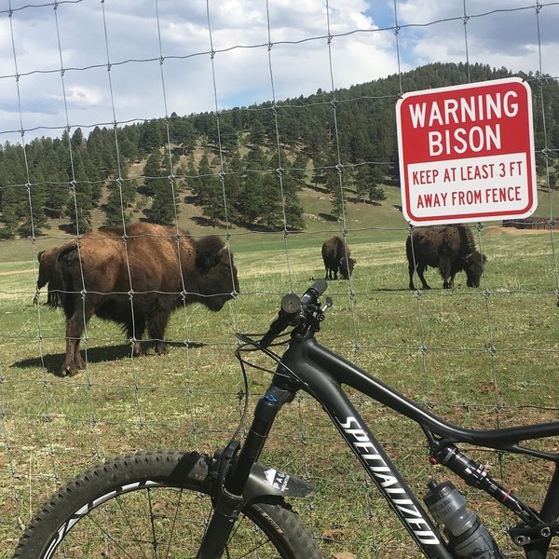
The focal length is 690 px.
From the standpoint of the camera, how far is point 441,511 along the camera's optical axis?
2283 mm

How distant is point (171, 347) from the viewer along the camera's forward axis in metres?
11.0

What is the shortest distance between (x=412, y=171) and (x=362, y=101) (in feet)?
2.60

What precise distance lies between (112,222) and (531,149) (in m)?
5.52

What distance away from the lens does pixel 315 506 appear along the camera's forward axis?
4.02m

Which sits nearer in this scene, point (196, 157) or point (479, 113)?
point (479, 113)

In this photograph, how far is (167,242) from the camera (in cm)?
1088

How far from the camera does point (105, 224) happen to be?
29.9 feet

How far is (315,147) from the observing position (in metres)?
4.55

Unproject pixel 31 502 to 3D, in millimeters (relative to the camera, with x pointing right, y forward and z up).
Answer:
(-1561, 4328, -1402)

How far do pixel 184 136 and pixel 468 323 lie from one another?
7.68m

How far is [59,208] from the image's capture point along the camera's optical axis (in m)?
7.79

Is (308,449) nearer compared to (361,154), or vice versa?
(361,154)

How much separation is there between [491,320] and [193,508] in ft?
25.9

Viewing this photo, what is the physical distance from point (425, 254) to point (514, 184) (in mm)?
16466

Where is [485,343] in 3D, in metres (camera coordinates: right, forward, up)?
(2.88, 9.62, -0.89)

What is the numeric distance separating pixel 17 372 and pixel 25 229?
3.24m

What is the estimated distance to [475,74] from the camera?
333cm

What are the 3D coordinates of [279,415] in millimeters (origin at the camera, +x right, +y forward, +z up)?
(4, 5918, -1165)

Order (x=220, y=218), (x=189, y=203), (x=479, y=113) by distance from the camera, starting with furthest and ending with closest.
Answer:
(x=189, y=203), (x=220, y=218), (x=479, y=113)

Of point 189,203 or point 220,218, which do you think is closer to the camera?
point 220,218

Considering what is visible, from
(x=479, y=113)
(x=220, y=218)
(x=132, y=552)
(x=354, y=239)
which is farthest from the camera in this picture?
(x=354, y=239)

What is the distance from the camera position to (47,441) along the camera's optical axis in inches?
223
